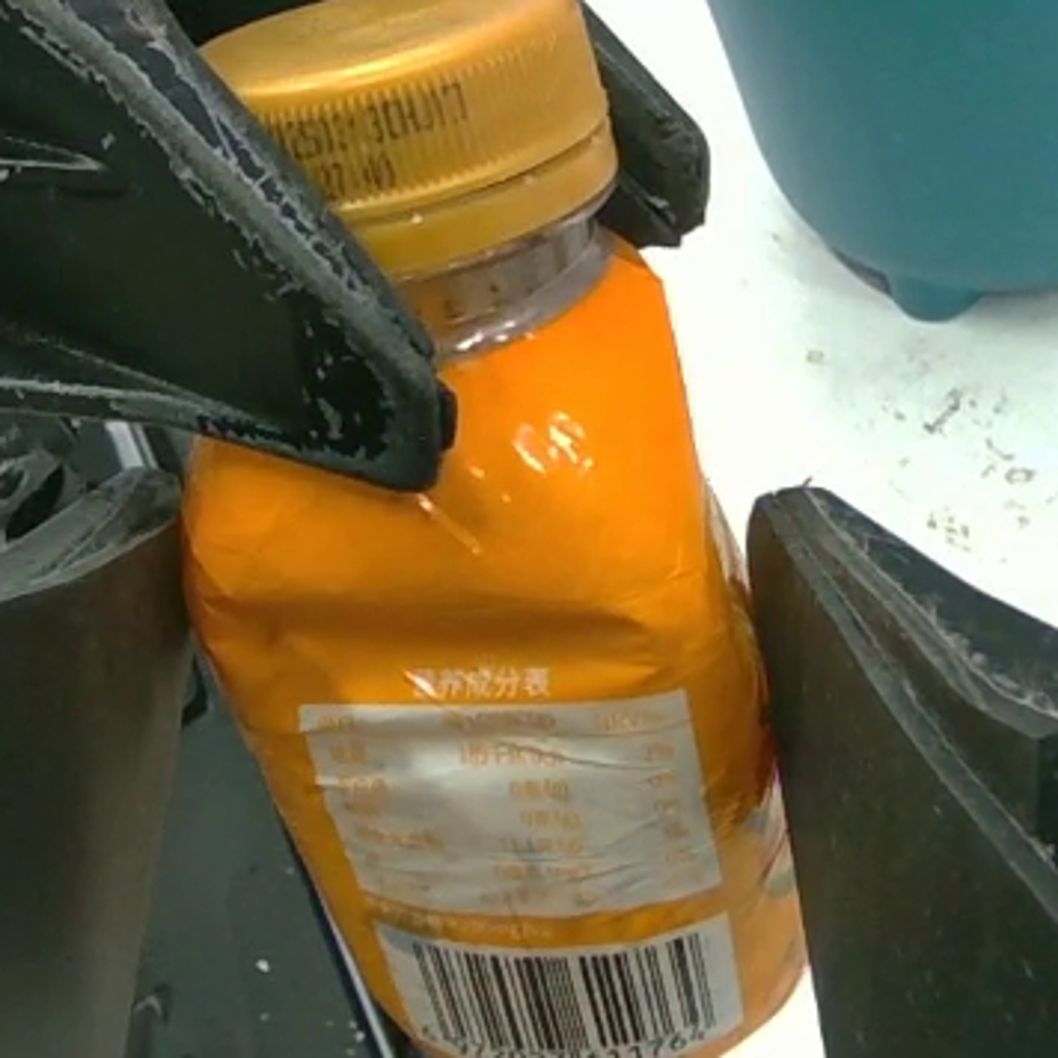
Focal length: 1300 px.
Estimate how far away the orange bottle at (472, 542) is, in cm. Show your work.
Physical size ≈ 4.9 cm
Opposite edges: (193, 622), (702, 478)
Size in the image = √((702 − 193)² + (622 − 478)²) = 529 px
Depth = focal length × physical size / size in the image = 1300 × 4.9 / 529 = 12.0 cm
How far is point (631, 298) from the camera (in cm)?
12.2
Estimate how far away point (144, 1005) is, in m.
0.436
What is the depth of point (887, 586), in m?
0.108
